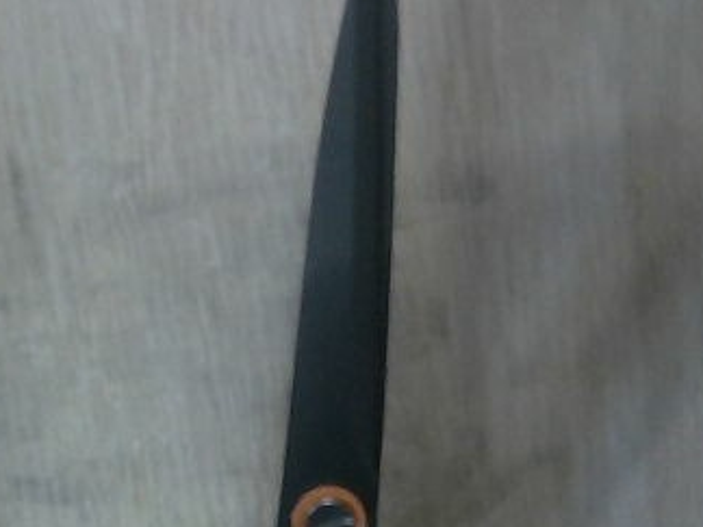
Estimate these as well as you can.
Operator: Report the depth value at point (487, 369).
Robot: It's roughly 0.158m from the lens.
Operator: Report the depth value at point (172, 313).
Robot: It's roughly 0.154m from the lens.
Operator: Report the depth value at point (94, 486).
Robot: It's roughly 0.153m from the lens.
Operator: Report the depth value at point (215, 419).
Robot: It's roughly 0.155m from the lens.
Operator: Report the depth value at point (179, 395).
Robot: It's roughly 0.154m from the lens.
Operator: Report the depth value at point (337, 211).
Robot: It's roughly 0.148m from the lens.
